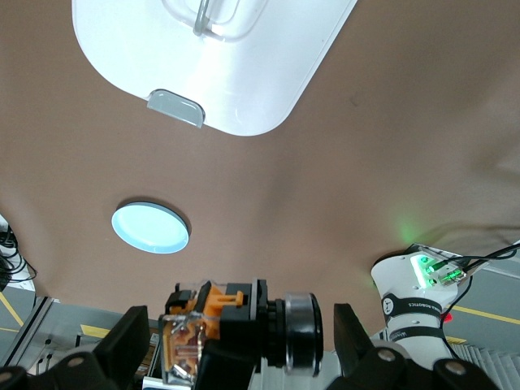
<question>In 3D, how far are the fingertips from the switch at pixel (223, 317)?
A. 12.2 cm
B. 25.1 cm
C. 6.0 cm</question>
<answer>C</answer>
